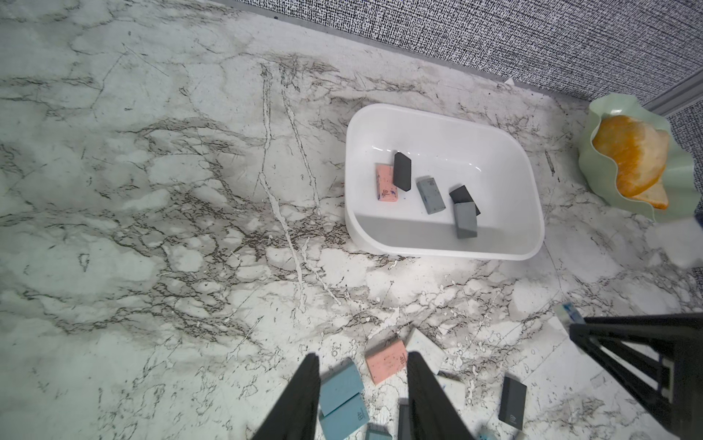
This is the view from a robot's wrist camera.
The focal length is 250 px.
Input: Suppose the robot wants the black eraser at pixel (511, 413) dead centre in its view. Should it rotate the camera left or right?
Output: right
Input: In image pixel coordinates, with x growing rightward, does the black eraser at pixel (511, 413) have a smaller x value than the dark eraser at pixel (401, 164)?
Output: no
